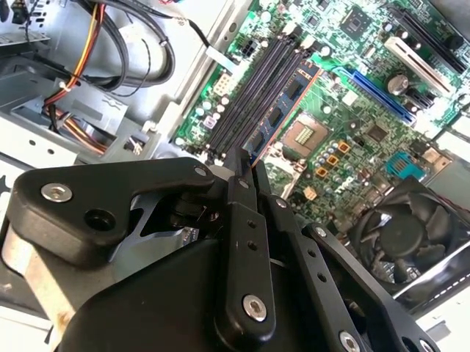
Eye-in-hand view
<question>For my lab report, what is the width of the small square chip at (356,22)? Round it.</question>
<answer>1 inch</answer>
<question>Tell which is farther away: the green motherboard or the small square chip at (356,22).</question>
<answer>the green motherboard</answer>
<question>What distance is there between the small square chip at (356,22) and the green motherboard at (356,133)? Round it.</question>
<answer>4 inches</answer>
